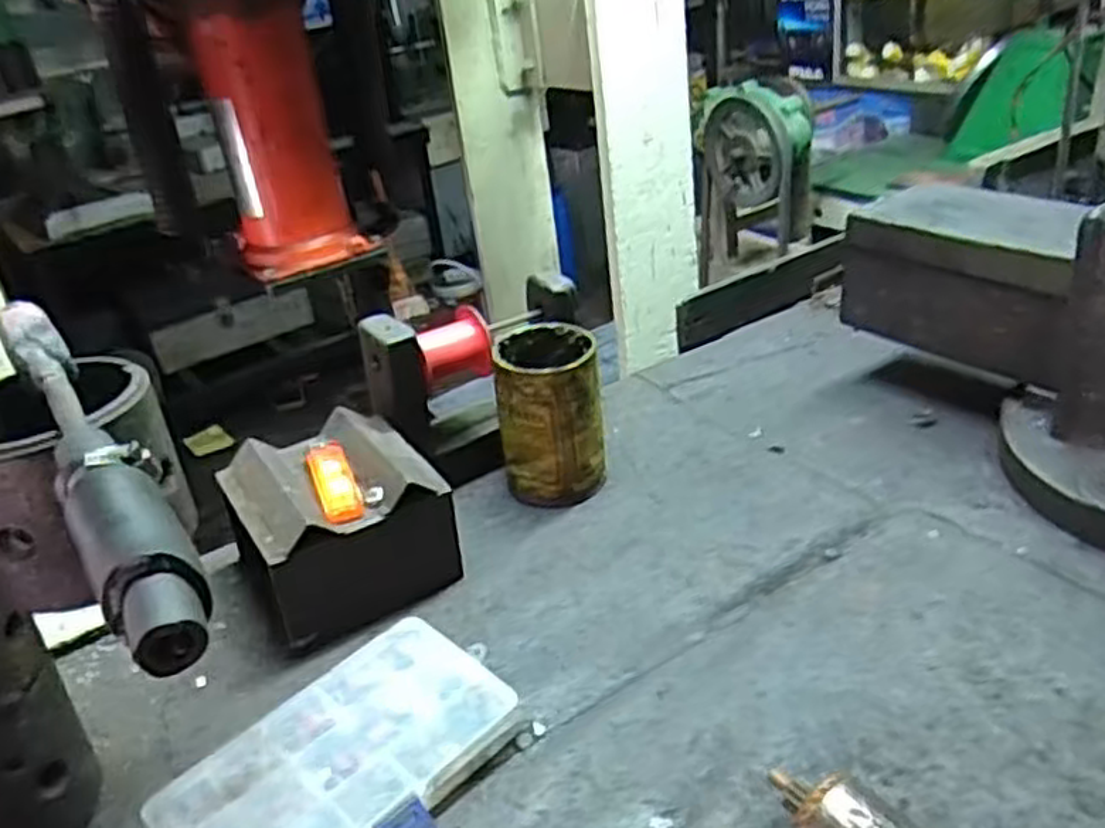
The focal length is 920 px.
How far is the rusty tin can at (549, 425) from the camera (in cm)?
68.8
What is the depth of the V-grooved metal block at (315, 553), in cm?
61.9
